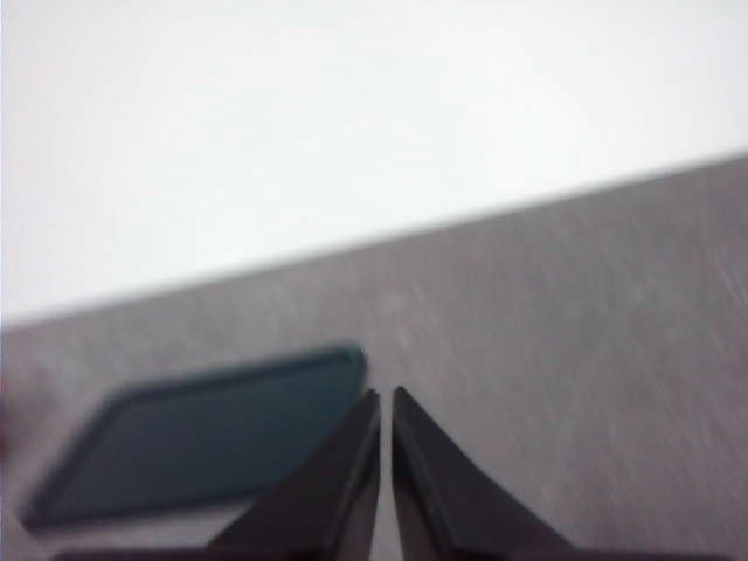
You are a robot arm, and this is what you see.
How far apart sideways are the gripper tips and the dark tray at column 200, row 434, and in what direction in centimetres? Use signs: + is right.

-15.1

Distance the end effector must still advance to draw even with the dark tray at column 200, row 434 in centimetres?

25.6

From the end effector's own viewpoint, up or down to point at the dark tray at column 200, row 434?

down

